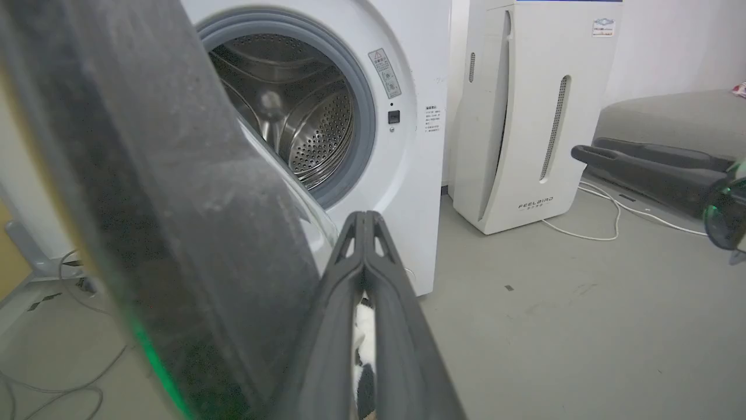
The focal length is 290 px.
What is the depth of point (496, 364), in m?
0.586
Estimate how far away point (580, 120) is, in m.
0.840
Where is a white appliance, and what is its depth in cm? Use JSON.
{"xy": [539, 42], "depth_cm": 69.3}
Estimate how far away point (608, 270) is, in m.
0.787
